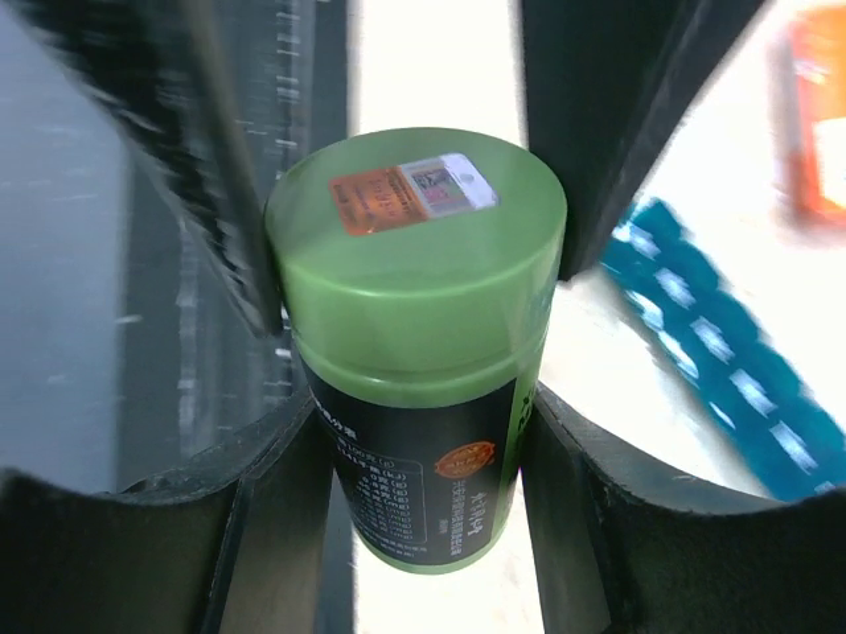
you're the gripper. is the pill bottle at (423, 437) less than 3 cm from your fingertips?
Nope
